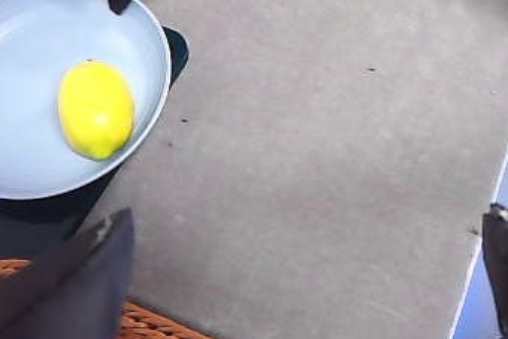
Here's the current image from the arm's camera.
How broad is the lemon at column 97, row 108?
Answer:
Just about 57mm.
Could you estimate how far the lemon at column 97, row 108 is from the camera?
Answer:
Roughly 508mm.
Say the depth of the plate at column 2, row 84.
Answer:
Close to 586mm.
